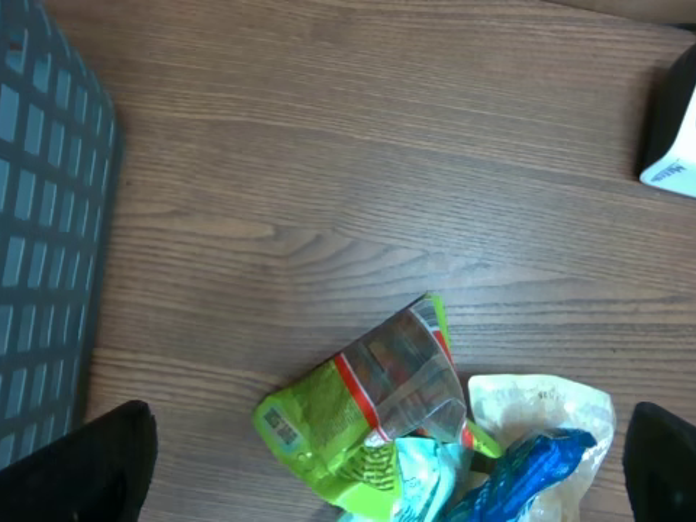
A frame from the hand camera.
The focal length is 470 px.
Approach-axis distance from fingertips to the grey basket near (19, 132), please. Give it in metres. around 0.180 m
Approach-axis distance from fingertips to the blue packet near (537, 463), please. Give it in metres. around 0.133 m
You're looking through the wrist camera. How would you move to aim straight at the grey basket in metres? left: 0.192 m, up: 0.026 m
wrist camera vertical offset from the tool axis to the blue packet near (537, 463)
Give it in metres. down: 0.164 m
